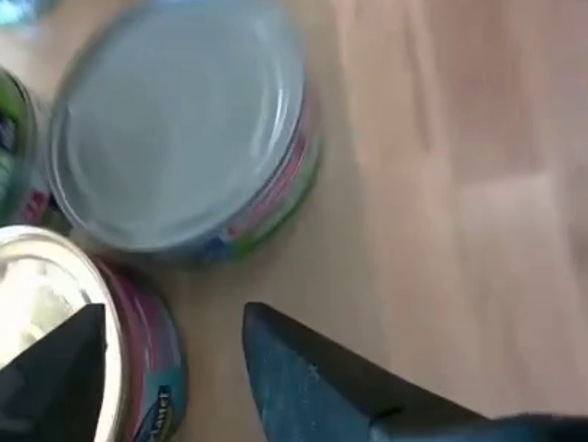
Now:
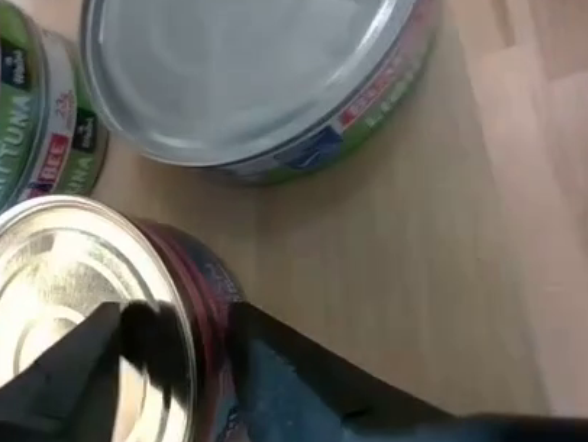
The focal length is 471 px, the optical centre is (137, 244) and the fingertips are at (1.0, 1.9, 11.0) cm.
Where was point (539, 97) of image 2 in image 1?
[449, 199]
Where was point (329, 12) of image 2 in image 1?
[244, 129]
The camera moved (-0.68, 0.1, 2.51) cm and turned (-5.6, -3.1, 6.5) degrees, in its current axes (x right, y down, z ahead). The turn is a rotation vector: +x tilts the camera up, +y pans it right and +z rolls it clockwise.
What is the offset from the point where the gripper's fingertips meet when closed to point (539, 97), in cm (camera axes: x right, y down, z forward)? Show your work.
Same point in image 1: (449, 199)
Lens distortion: small
Corrected for the turn = (449, 199) rotated by (5.6, 3.1, -6.5) degrees = (483, 111)
Disparity in x = 483 − 539 = -56 px
Pixels from centre = 483 − 137 = 346 px
Depth = (focal length × move right − pixels from centre × move ahead) ÷ disparity = (471 × (-0.68) − 346 × 2.51) ÷ (-56) = (-320.28 − 868.46) ÷ (-56) = -1188.74 ÷ (-56) = 21.2 cm
Right of the camera ≈ 18.4 cm
Down from the camera ≈ -6.7 cm
From the fingertips = (right, down, depth) − fingertips = (18.4, -6.7, 21.2) − (1.0, 1.9, 11.0) = (17.4, -8.6, 10.2) cm
Would closing now pinch that exact spot? no
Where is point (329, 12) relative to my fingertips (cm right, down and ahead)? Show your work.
Same point in image 1: (244, 129)
Lens distortion: small
Corrected for the turn = (244, 129) rotated by (5.6, 3.1, -6.5) degrees = (258, 63)
Disparity in x = 258 − 329 = -71 px
Pixels from centre = 258 − 137 = 121 px
Depth = (focal length × move right − pixels from centre × move ahead) ÷ disparity = (471 × (-0.68) − 121 × 2.51) ÷ (-71) = (-320.28 − 303.71) ÷ (-71) = -623.99 ÷ (-71) = 8.8 cm
Right of the camera = (x − centre x) × depth ÷ focal length = (329 − 137) × 8.8 ÷ 471 = 3.6 cm
Down from the camera = (y − centre y) × depth ÷ focal length = (12 − 244) × 8.8 ÷ 471 = -4.3 cm
From the fingertips = (right, down, depth) − fingertips = (3.6, -4.3, 8.8) − (1.0, 1.9, 11.0) = (2.6, -6.2, -2.2) cm
Would closing now pinch that exact spot? no
